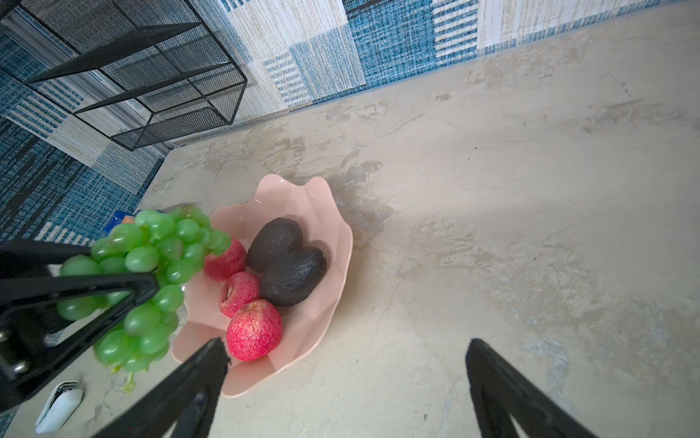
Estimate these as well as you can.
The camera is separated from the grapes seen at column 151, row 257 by 18.9 cm.
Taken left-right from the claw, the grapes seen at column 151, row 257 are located 14.7 cm to the left.
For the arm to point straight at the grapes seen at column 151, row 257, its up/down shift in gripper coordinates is 2.4 cm down.
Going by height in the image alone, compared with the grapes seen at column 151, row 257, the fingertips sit lower.
